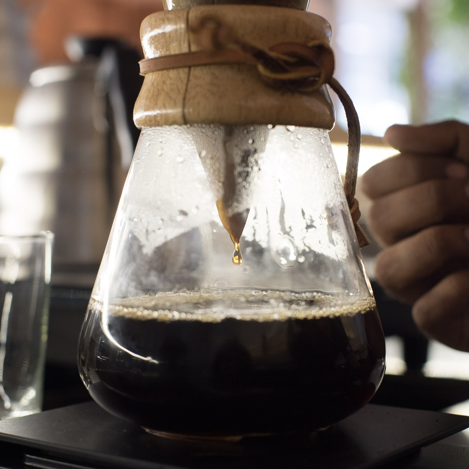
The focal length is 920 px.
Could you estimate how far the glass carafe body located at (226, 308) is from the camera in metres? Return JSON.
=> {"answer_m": 0.39}
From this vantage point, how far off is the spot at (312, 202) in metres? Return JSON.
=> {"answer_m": 0.40}
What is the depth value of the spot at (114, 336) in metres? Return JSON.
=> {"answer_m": 0.38}
